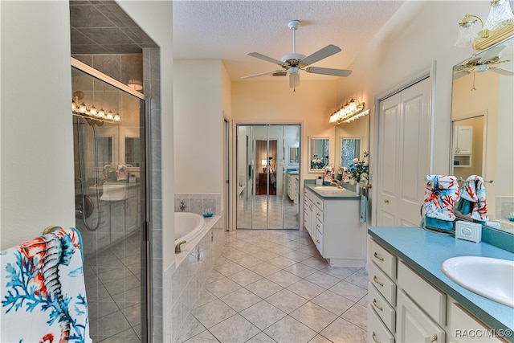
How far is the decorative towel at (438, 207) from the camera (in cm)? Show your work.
Edges: (444, 175), (437, 231)
Actual size: about 35.3 cm
Size in the image = sqrt((444 - 437)^2 + (231 - 175)^2) = 56 px
Focal length: about 230 px
Distance = focal length * actual size / size in the image = 230 * 35.3 / 56 = 145.0 cm
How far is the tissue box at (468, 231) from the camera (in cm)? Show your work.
Edges: (454, 231), (481, 231)
Actual size: about 15.3 cm
Size in the image = 481 - 454 = 27 px
Distance = focal length * actual size / size in the image = 230 * 15.3 / 27 = 130.3 cm
